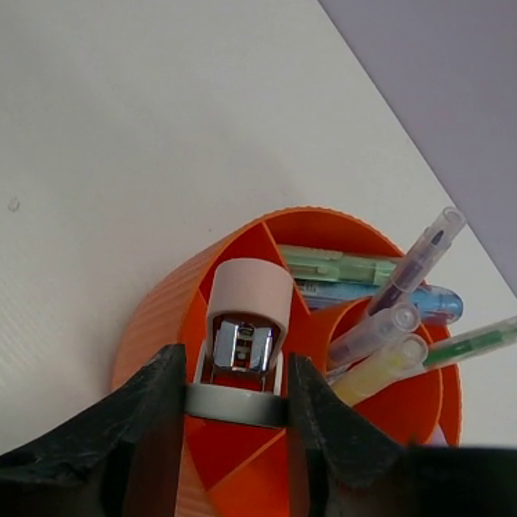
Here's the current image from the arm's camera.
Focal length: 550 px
how far the round orange plastic organizer at (234, 469) from gripper fingers
In inches, please.
2.2
